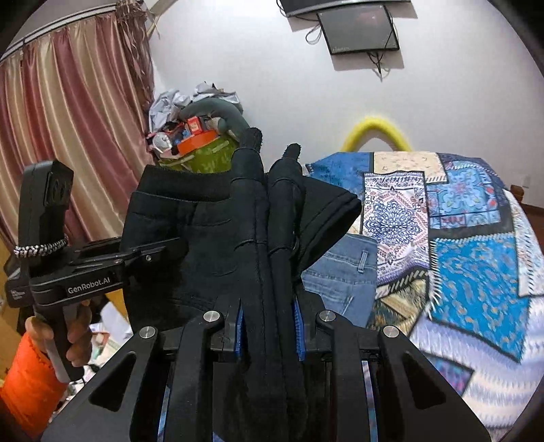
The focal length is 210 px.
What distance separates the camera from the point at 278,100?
1241 millimetres

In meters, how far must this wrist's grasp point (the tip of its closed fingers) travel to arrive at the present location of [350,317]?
0.23

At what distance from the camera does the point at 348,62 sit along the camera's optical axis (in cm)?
86.3

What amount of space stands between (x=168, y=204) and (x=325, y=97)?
1.28 metres

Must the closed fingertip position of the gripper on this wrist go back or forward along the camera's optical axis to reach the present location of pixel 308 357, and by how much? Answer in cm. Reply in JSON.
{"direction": "back", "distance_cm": 6.6}

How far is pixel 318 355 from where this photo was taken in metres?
0.06

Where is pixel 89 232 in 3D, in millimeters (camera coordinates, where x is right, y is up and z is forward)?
(-1171, -43, 1019)

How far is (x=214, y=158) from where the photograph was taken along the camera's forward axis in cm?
135.5

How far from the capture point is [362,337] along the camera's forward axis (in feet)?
0.21

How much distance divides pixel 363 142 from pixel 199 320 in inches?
54.42

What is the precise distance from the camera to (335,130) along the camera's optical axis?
1.21 meters

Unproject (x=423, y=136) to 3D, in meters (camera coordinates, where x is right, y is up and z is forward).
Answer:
(0.949, 0.542, 0.920)

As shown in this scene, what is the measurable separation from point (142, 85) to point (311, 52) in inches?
56.06

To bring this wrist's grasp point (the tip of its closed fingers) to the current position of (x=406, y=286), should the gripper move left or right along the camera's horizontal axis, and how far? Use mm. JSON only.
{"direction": "right", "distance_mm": 202}

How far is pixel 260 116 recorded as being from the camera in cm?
138.5

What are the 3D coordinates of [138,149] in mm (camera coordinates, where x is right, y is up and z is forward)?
(-1038, 621, 1382)

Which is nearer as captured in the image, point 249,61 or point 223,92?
point 249,61

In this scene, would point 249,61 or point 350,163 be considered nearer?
point 350,163

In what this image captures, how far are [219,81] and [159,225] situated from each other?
160.9 centimetres

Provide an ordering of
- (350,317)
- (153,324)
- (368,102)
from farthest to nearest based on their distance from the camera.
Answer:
(368,102) > (350,317) > (153,324)

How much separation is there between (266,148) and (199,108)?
60.5cm

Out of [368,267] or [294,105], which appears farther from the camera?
[294,105]

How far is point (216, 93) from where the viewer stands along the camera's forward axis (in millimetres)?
1261

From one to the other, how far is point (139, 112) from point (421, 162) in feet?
6.21

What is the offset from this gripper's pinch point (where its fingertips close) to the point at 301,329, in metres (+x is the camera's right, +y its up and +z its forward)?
(0.012, -0.003, -0.057)

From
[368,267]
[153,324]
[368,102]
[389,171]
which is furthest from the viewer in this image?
[368,102]

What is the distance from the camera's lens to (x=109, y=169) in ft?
3.80
